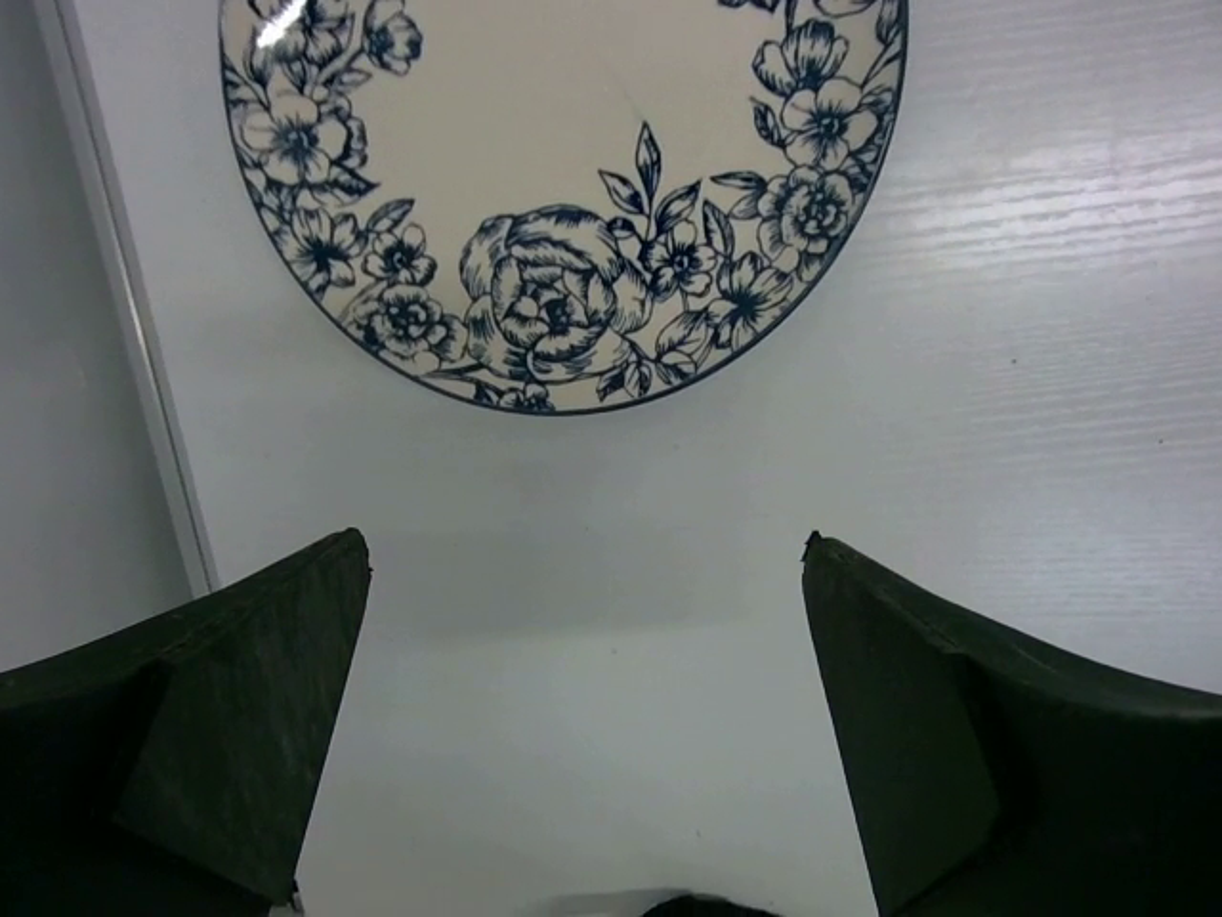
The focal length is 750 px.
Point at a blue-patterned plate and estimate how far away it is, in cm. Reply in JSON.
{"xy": [558, 205], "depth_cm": 25.5}
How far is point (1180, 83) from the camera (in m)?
0.223
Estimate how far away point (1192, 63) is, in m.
0.221
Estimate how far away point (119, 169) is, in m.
0.287
